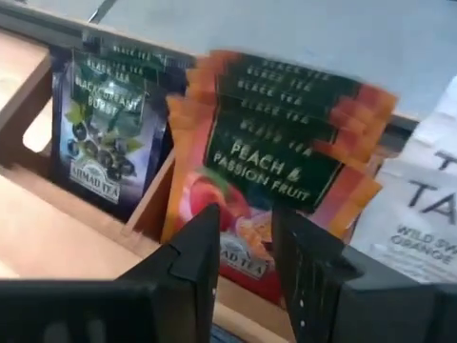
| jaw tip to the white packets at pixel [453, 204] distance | 6 cm |
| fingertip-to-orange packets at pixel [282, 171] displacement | right: 1 cm, up: 2 cm, forward: 0 cm |
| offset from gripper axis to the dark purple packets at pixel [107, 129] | left: 7 cm, up: 2 cm |
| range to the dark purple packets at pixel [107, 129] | 15 cm |
